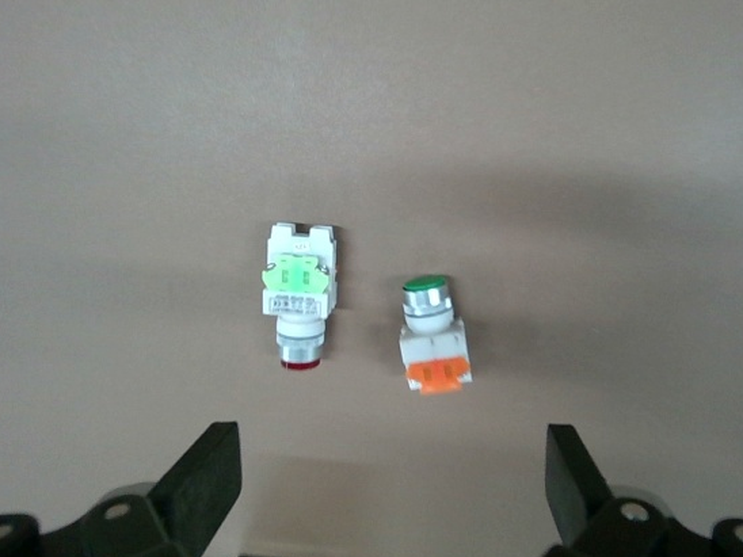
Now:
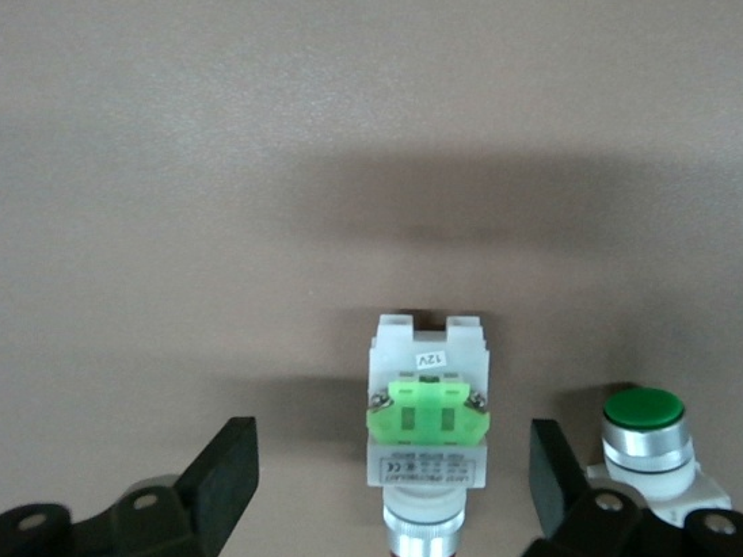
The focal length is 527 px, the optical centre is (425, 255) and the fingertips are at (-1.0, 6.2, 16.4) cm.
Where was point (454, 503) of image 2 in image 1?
[314, 328]
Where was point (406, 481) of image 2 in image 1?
[283, 312]
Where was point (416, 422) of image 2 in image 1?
[289, 278]
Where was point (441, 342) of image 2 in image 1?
[306, 236]
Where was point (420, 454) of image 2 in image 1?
[291, 297]
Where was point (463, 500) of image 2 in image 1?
[321, 329]
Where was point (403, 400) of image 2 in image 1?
[282, 265]
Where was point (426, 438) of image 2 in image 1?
[294, 288]
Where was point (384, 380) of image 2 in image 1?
[273, 255]
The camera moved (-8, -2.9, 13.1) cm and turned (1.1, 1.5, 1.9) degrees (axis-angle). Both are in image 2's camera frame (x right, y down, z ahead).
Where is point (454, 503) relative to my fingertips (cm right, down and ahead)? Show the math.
Same point in image 1: (314, 328)
Lens distortion: small
Corrected for the turn = (314, 328) rotated by (-1.1, -1.5, -1.9) degrees = (302, 343)
Disparity in y = 343 - 503 = -160 px
Pixels from centre = 343 - 255 = 88 px
Depth = (focal length * move down - pixels from centre * move ahead) / disparity = (527 * (-2.9) - 88 * 13.1) / (-160) = (-1528.3 - 1152.8) / (-160) = -2681.1 / (-160) = 16.8 cm
Right of the camera = (x - centre x) * depth / focal length = (454 - 425) * 16.8 / 527 = 0.9 cm
Down from the camera = (y - centre y) * depth / focal length = (503 - 255) * 16.8 / 527 = 7.9 cm
Offset = (right, down, depth) - fingertips = (0.9, 7.9, 16.8) - (-1.0, 6.2, 16.4) = (1.9, 1.7, 0.4) cm
Is that point where the fingertips would close? no
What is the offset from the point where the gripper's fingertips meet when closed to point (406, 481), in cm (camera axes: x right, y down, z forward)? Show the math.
Same point in image 1: (283, 312)
Lens distortion: small
Corrected for the turn = (283, 312) rotated by (-1.1, -1.5, -1.9) degrees = (270, 328)
Disparity in y = 328 - 481 = -153 px
Pixels from centre = 328 - 255 = 73 px
Depth = (focal length * move down - pixels from centre * move ahead) / disparity = (527 * (-2.9) - 73 * 13.1) / (-153) = (-1528.3 - 956.3) / (-153) = -2484.6 / (-153) = 16.2 cm
Right of the camera = (x - centre x) * depth / focal length = (406 - 425) * 16.2 / 527 = -0.6 cm
Down from the camera = (y - centre y) * depth / focal length = (481 - 255) * 16.2 / 527 = 6.9 cm
Offset = (right, down, depth) - fingertips = (-0.6, 6.9, 16.2) - (-1.0, 6.2, 16.4) = (0.4, 0.7, -0.2) cm
Is that point where the fingertips would close? yes
